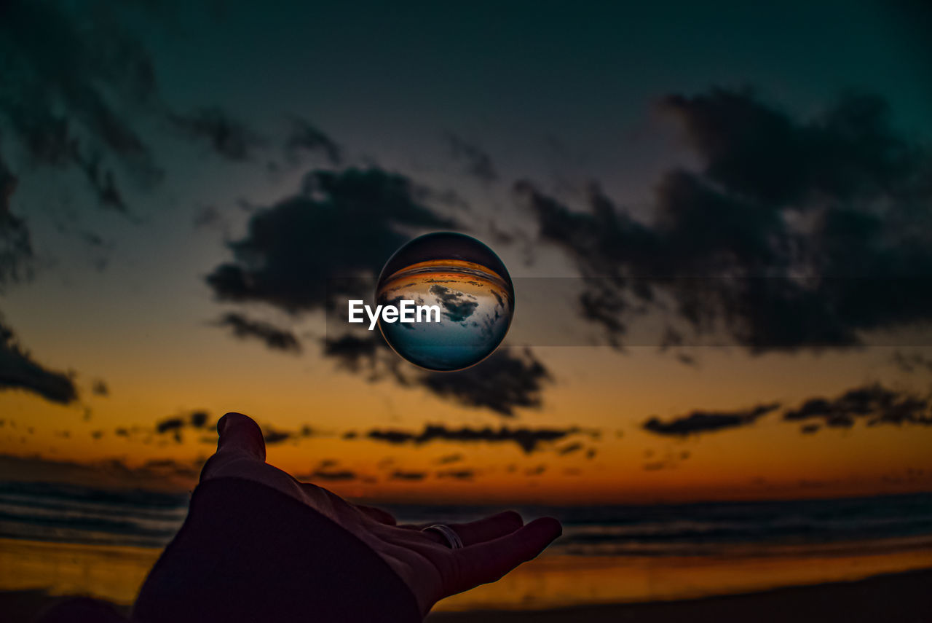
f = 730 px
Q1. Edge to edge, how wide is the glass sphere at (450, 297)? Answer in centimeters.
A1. 7.9 cm

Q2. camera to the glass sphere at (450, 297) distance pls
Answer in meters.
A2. 0.402 m

